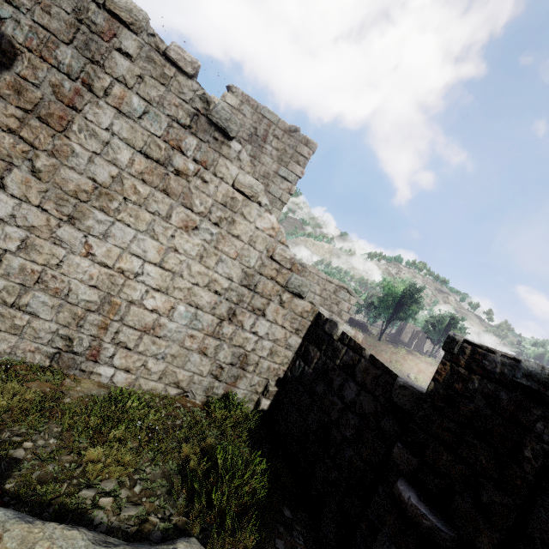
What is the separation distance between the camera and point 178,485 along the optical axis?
4.23 meters

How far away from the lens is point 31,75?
4.82m

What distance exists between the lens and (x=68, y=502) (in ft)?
10.8

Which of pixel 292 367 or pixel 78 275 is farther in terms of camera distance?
pixel 292 367

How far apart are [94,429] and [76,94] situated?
19.6 feet

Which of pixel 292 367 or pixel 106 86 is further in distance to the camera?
pixel 292 367

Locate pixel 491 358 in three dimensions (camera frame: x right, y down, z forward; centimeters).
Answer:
(273, 105, 346)

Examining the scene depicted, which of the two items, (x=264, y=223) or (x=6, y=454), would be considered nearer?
(x=6, y=454)

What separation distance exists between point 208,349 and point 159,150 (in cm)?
456

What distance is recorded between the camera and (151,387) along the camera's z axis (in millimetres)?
6277

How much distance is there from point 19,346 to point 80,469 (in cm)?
304

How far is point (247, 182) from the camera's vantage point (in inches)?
252

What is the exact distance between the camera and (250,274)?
680 centimetres

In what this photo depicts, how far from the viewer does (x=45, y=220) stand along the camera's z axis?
5148 mm

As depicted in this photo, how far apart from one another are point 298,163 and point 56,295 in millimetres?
9679

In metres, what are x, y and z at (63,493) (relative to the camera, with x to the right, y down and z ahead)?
(-2.61, 2.72, 3.41)

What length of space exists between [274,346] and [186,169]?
4846mm

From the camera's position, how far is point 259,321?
7.08 m

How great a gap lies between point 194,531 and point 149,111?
7104mm

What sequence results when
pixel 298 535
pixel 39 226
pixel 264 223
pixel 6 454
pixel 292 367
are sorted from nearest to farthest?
pixel 6 454
pixel 298 535
pixel 39 226
pixel 264 223
pixel 292 367

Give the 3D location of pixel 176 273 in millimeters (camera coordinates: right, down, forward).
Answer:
(-2193, -29, 6129)

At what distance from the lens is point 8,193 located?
16.1 ft

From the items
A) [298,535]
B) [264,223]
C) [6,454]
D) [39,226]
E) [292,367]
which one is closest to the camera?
[6,454]
